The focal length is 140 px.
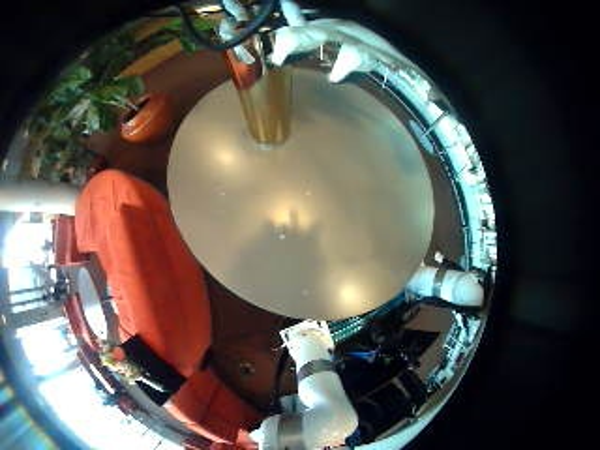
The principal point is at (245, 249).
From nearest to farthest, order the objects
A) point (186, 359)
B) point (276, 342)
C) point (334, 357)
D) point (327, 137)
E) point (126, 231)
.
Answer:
point (327, 137) → point (334, 357) → point (126, 231) → point (186, 359) → point (276, 342)

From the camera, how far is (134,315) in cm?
56.3

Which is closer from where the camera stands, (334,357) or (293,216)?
(293,216)

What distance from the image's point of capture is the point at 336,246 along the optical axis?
0.275 meters

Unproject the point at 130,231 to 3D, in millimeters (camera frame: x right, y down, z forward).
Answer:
(-577, -91, 582)

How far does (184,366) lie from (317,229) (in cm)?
96.8

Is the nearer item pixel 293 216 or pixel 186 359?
pixel 293 216

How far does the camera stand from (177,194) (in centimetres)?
35.3

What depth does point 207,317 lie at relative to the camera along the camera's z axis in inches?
39.20

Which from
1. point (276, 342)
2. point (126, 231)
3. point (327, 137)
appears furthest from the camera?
point (276, 342)

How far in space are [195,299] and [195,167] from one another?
85.0 cm

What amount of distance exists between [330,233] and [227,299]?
3.210 feet

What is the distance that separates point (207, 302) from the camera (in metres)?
1.053

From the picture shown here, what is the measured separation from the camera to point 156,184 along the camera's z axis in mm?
1256

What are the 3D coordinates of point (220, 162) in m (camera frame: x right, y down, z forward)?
(-0.063, -0.227, 0.325)

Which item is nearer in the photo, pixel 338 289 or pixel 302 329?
pixel 338 289

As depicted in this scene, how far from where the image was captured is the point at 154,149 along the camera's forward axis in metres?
1.272

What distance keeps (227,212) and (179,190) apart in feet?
0.544

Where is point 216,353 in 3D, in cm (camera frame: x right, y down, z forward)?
(-26.7, 99.0, 112.8)

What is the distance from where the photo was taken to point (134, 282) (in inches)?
21.82

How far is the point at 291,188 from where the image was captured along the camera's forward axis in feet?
0.956

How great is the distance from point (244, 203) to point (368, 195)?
303 millimetres

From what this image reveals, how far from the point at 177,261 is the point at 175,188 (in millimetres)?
634
